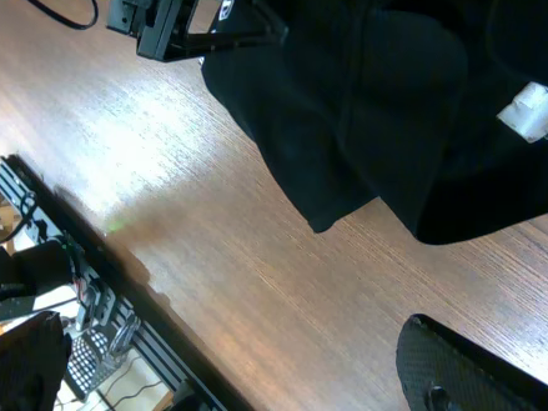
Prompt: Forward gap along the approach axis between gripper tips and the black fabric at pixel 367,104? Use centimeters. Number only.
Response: 17.9

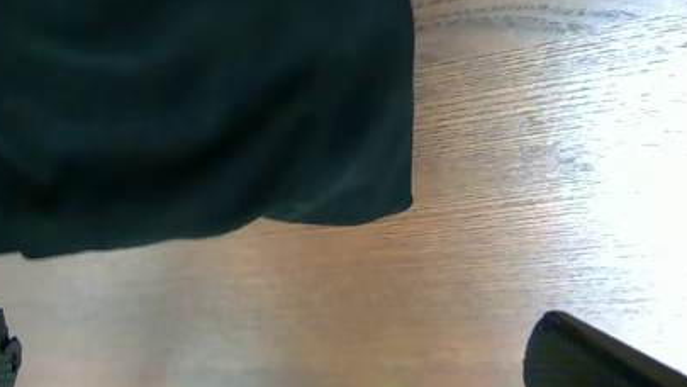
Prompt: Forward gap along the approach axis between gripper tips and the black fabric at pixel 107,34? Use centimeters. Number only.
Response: 11.6

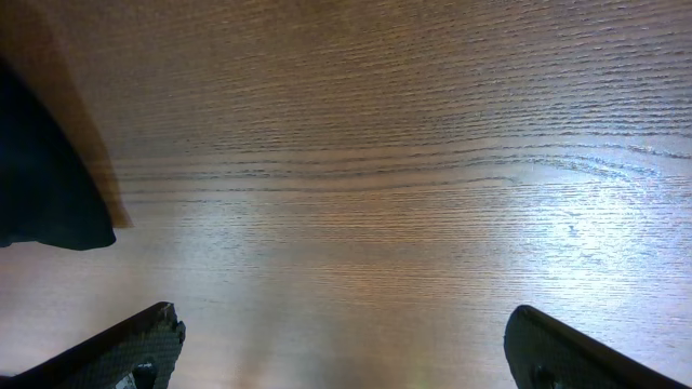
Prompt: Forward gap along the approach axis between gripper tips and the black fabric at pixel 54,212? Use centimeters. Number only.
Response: 15.5

